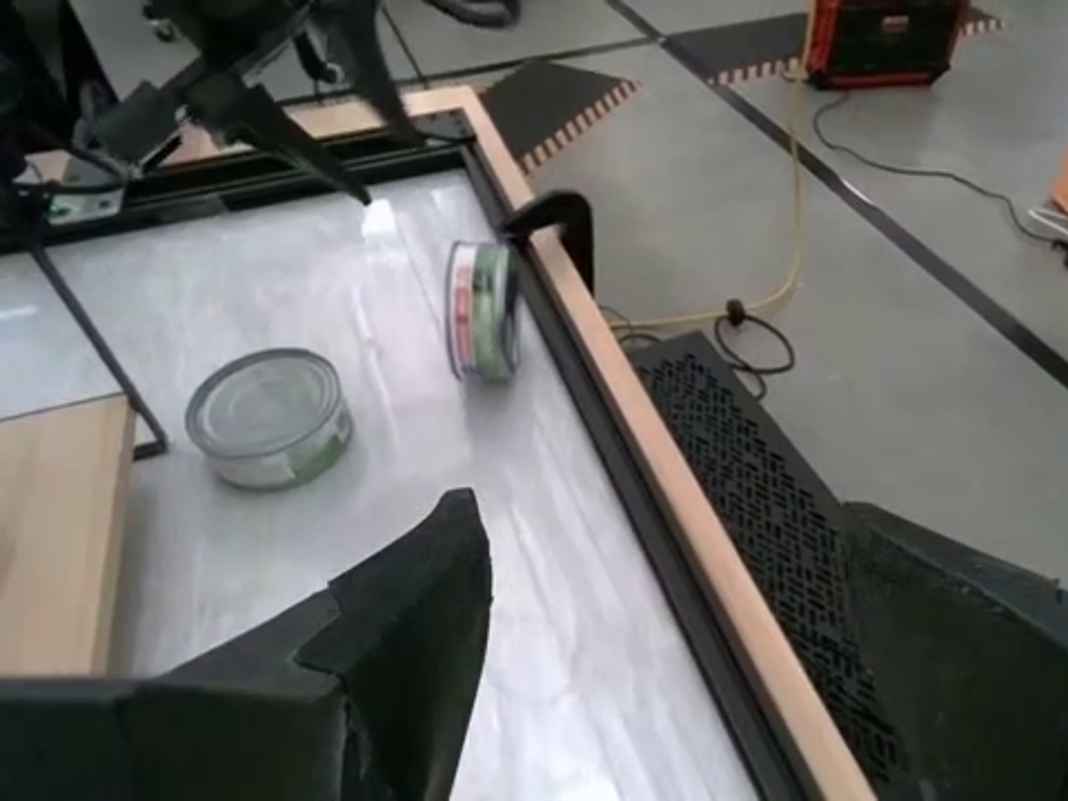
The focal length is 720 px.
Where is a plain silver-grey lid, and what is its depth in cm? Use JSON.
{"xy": [270, 417], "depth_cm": 40.6}
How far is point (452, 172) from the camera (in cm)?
65.2
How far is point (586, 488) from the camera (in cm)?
40.7
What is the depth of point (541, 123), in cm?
257.2
